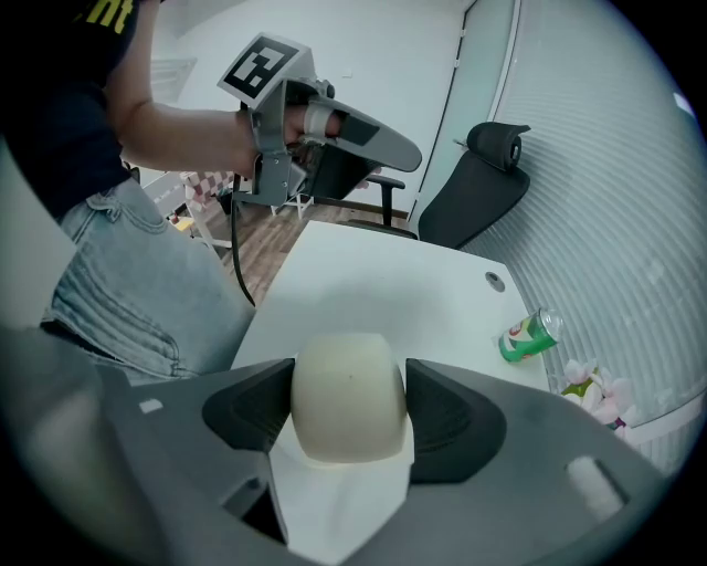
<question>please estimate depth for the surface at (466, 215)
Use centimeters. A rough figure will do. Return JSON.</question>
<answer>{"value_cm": 50}</answer>
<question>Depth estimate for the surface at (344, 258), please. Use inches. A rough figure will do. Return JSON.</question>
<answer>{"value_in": 14}</answer>
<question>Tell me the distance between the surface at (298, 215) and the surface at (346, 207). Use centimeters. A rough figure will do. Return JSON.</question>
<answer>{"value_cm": 60}</answer>
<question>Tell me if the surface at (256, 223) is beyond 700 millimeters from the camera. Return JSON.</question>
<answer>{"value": true}</answer>
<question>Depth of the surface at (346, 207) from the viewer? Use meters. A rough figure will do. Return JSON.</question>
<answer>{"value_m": 2.00}</answer>
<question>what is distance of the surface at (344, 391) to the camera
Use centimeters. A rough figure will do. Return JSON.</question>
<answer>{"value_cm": 7}</answer>
